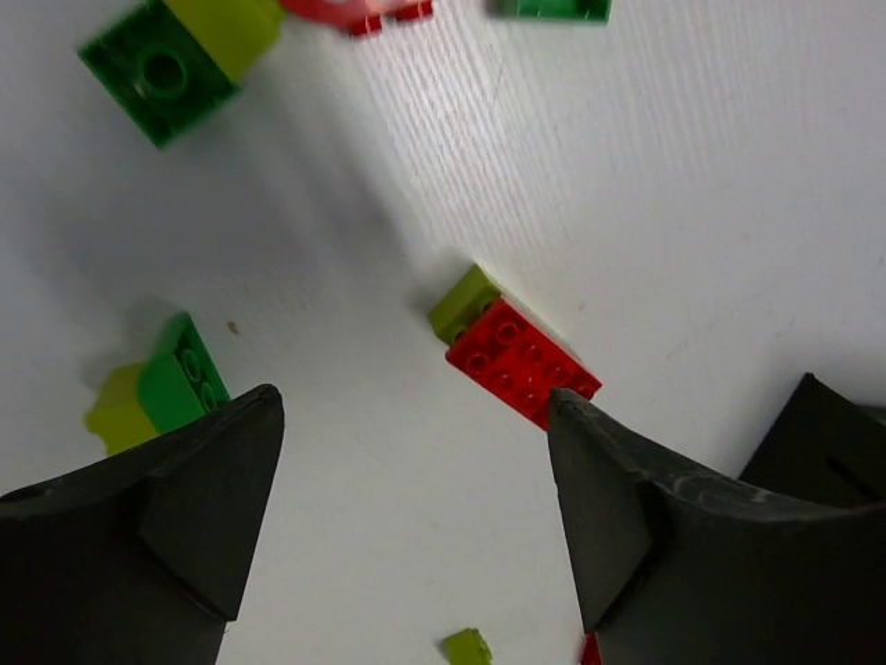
**Question:** Sweeping a ruler's edge top-to-bottom across the picture, which object does it meet first, the green-on-yellow lego @ (236, 31) or the red-on-lime brick @ (503, 352)?
**Answer:** The green-on-yellow lego

**Question:** Once the picture is given a quarter turn to the right, is the red-on-lime brick @ (503, 352) positioned higher or lower than the green-on-yellow lego @ (236, 31)?
**Answer:** Lower

**Question:** If this photo were mirrored left-to-right, would the green-on-yellow lego @ (236, 31) appear on the left or right of the red-on-lime brick @ (503, 352)?
**Answer:** Right

